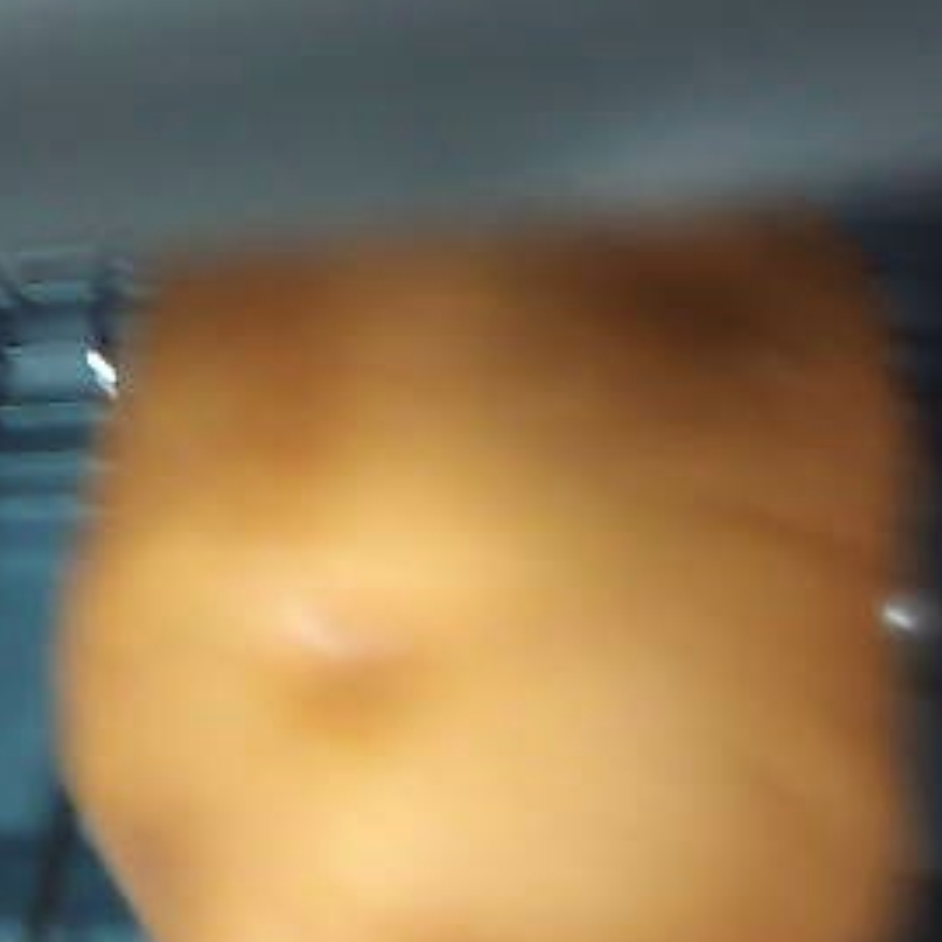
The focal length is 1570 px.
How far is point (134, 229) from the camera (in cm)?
6.5
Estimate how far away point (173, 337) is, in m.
0.107
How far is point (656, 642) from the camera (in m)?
0.093
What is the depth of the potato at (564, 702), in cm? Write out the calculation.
Physical size ≈ 5.5 cm
Endpoints: (61, 735), (896, 681)
Size in pixels = sqrt((896 - 61)^2 + (735 - 681)^2) = 837 px
Distance = focal length * physical size / size in pixels = 1570 * 5.5 / 837 = 10.3 cm
